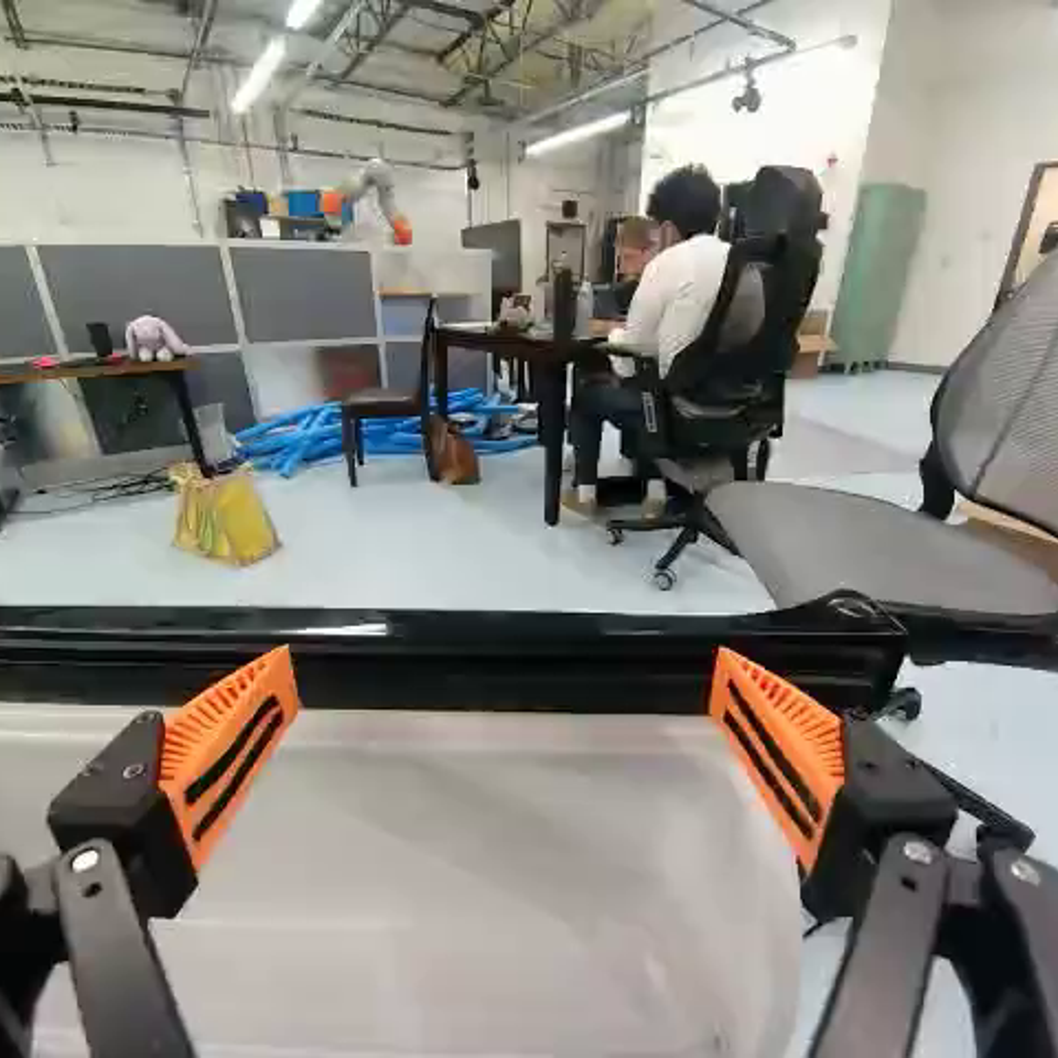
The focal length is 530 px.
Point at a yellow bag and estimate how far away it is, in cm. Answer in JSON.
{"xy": [225, 523], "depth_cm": 198.0}
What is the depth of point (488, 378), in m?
4.246
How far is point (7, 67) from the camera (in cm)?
502.9
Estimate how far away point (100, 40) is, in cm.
521.3
